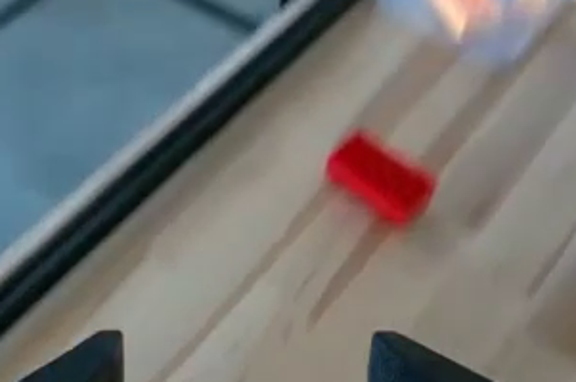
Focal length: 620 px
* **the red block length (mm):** 67
